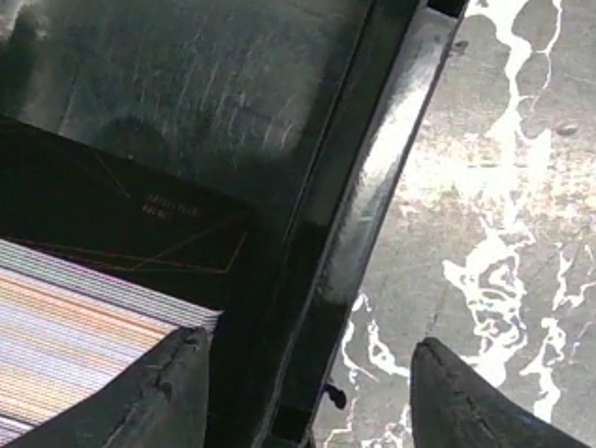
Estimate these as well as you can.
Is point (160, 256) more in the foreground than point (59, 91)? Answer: Yep
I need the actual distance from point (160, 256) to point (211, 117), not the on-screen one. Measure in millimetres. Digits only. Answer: 53
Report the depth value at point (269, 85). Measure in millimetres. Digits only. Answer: 229
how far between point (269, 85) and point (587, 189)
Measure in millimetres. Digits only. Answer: 99
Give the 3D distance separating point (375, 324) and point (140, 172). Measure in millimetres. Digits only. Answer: 81
